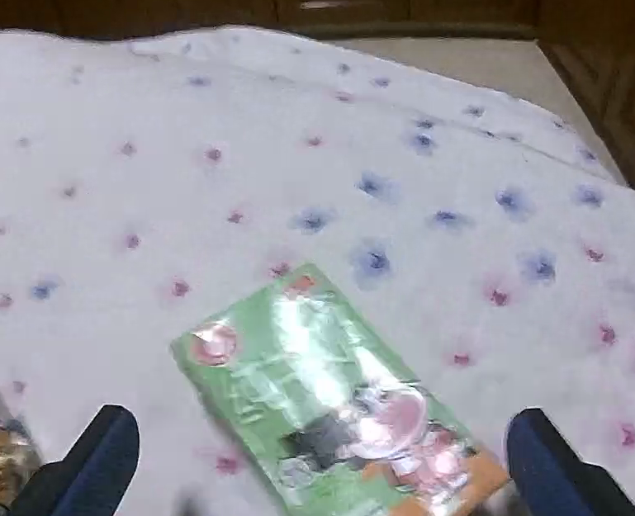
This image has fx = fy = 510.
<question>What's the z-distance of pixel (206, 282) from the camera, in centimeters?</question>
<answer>18.8</answer>
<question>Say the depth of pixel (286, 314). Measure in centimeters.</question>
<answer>14.1</answer>
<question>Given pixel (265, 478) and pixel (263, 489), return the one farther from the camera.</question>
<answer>pixel (263, 489)</answer>
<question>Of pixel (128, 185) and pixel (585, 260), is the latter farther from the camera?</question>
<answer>no</answer>
